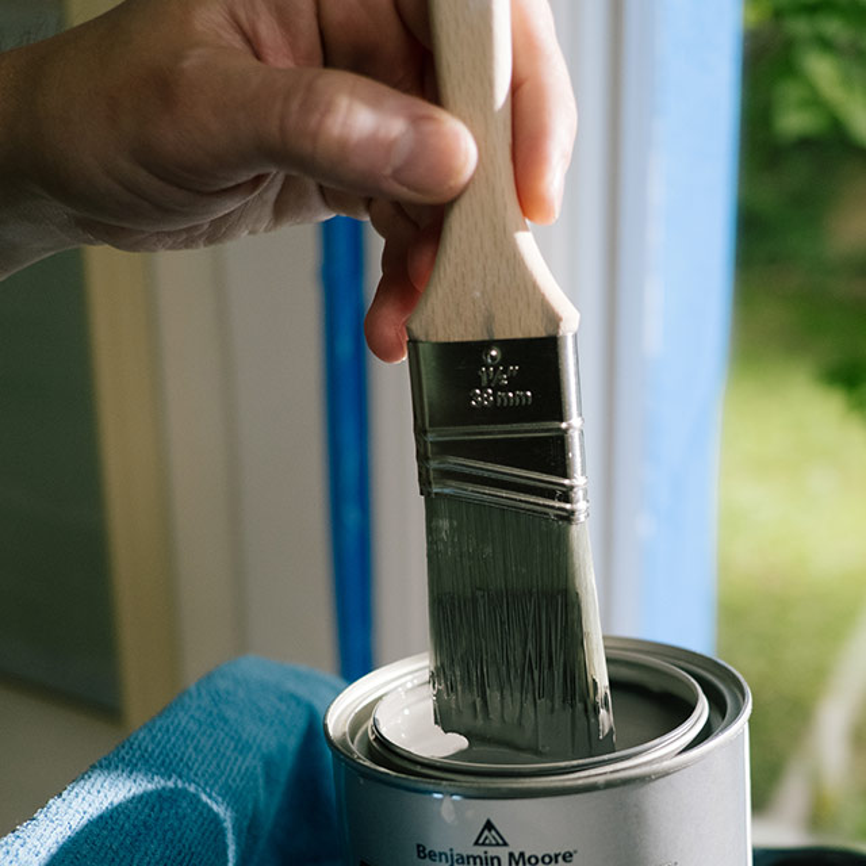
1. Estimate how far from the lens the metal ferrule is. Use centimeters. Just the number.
36.6
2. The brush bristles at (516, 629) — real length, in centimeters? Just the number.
6.0
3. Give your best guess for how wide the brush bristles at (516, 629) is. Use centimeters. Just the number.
3.9
